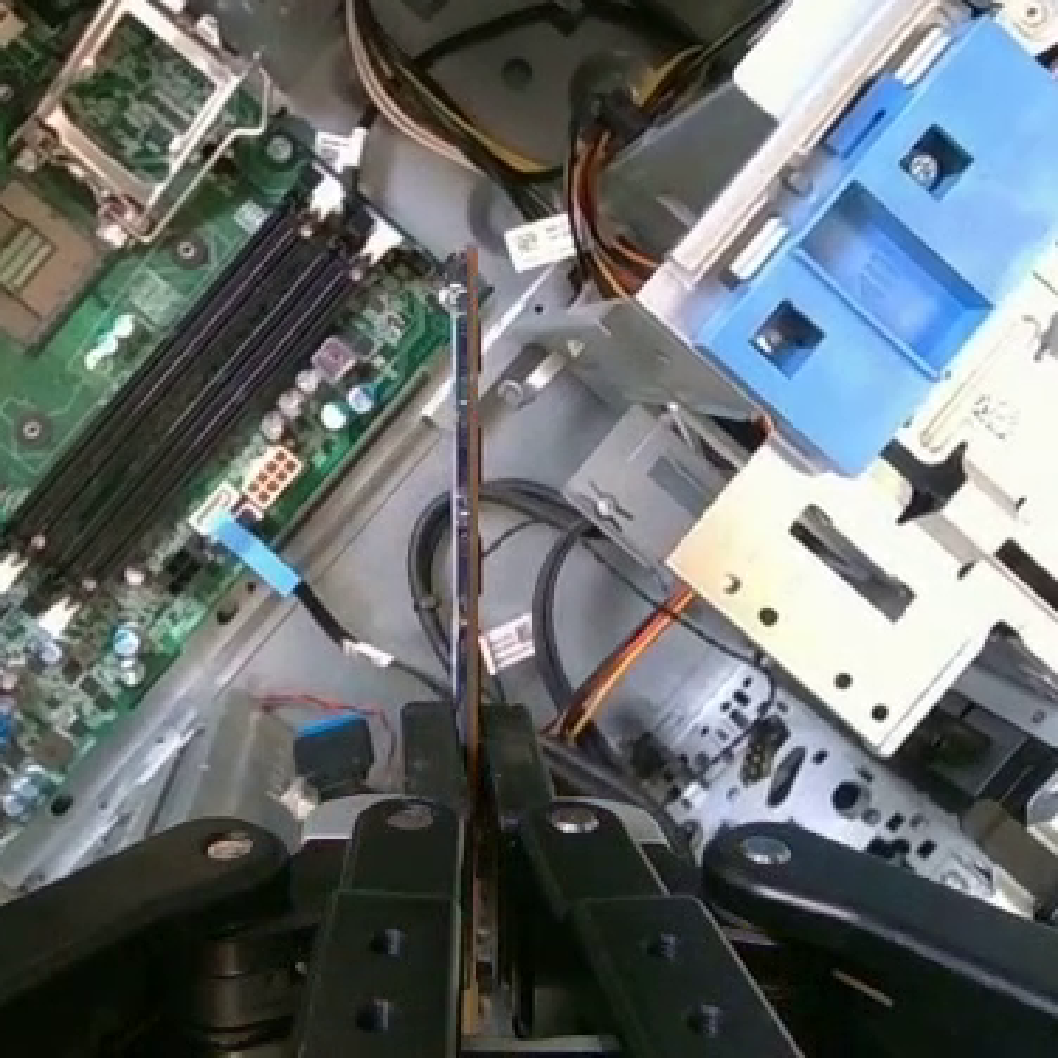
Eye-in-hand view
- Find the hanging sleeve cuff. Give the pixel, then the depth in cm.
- Not in frame.
